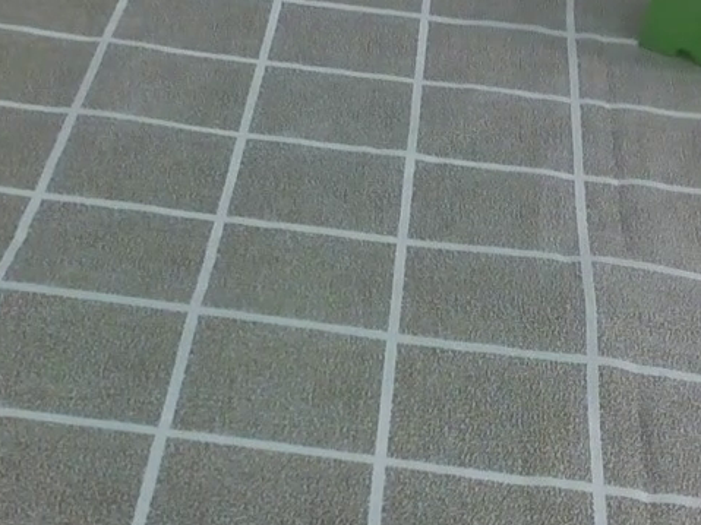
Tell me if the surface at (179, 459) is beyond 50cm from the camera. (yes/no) no
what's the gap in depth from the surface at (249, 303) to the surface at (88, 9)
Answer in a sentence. The distance from the camera to the surface at (88, 9) exceeds that to the surface at (249, 303) by 9.9cm.
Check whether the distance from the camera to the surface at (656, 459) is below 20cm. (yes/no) no
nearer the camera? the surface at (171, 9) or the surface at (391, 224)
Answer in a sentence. Of the surface at (171, 9) and the surface at (391, 224), the one in front from the camera's view is the surface at (391, 224).
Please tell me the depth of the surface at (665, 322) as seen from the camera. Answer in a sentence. The surface at (665, 322) is at a depth of 33.4cm.
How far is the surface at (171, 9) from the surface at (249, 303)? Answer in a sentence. Measured point to point, the surface at (171, 9) and the surface at (249, 303) are 14.2cm apart.
